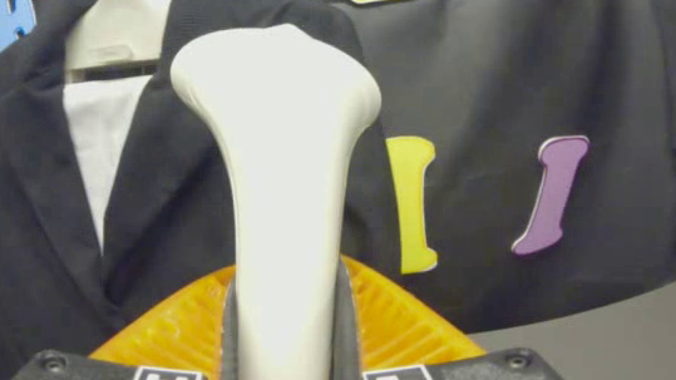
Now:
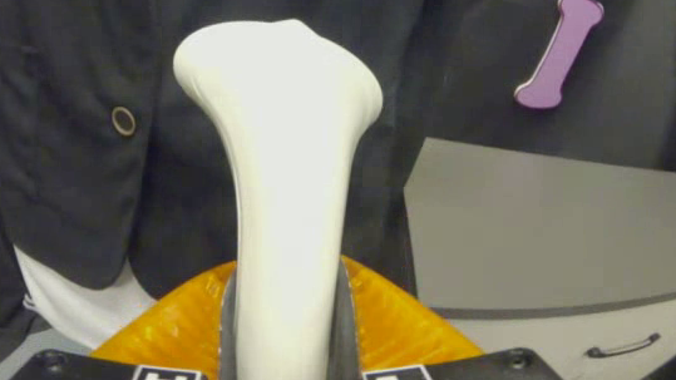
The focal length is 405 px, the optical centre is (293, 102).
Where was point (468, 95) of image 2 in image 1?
[462, 261]
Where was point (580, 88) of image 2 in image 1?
[577, 220]
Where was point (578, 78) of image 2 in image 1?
[575, 210]
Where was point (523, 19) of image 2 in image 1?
[502, 188]
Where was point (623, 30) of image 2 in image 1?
[612, 148]
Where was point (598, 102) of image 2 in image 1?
[597, 232]
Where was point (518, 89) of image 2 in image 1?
[514, 245]
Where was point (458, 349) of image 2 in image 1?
on the gripper
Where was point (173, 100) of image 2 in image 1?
out of view
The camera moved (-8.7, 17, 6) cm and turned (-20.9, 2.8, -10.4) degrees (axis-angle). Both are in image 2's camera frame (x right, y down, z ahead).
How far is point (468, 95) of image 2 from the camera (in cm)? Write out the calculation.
Same point in image 1: (462, 261)
Lens distortion: too large to triangulate
Depth ≈ 75.9 cm
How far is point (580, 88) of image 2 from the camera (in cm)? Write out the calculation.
Same point in image 1: (577, 220)
Lens distortion: too large to triangulate
Depth ≈ 72.5 cm
